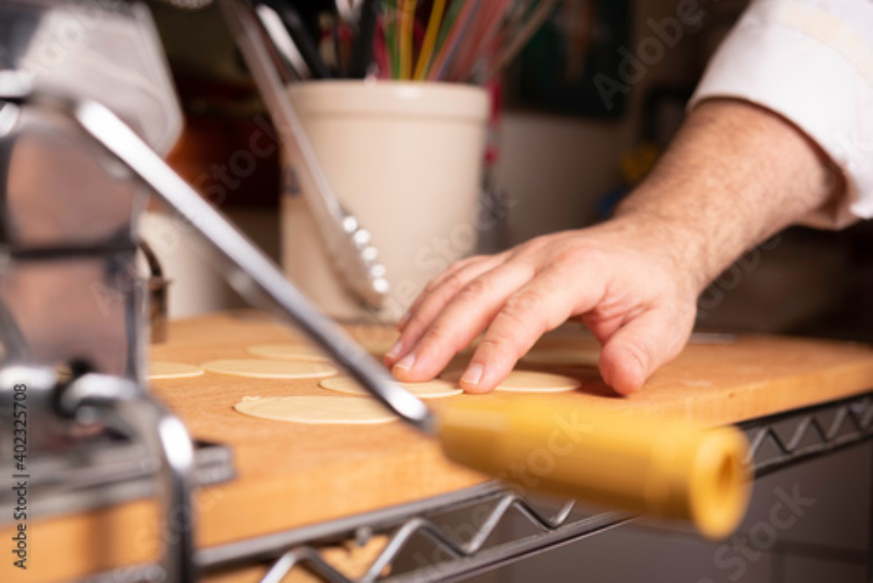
Give me the range from the camera to the metal crank handle located at <247, 262>. Report lengths in centimetres. Reply in plain English.
Close to 49.6 centimeters.
Is pixel <98, 191> less than 20 centimeters out from the lens? (yes/no)
No
Quick one: depth of pixel <84, 180>? Report lengths in centimetres. Reply in plain English.
Roughly 53.0 centimeters from the viewpoint.
Distance from the metal crank handle located at <247, 262> to pixel <84, 180>? Report lengths in centimetres. Reply in plain English.
About 7.5 centimeters apart.
is pixel <91, 390> closer than 90 centimeters to the camera
(yes/no)
Yes
How far is pixel <536, 470> from me, looking through this camera? Report lengths in centimetres. Reply in plain English.
Close to 47.2 centimeters.
how far is it pixel <91, 390> to pixel <98, 191>
Report lengths in centimetres. Reply in plain English.
It comes to 8.3 centimeters.
